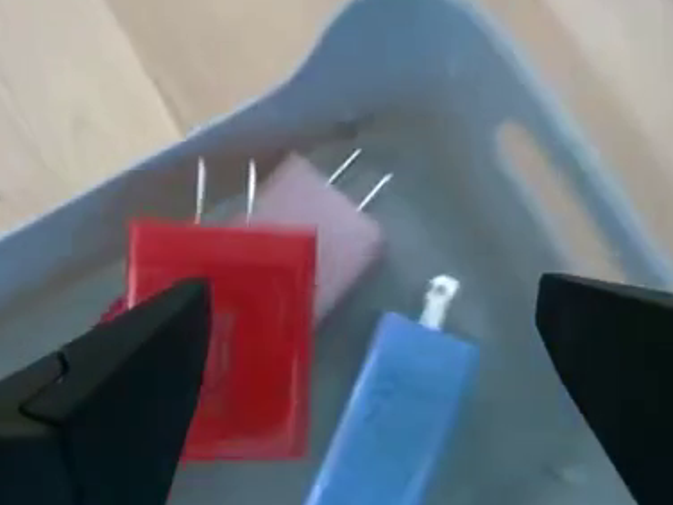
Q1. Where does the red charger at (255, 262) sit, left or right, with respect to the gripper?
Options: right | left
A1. left

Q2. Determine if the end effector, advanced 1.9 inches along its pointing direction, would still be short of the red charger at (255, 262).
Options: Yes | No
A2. No

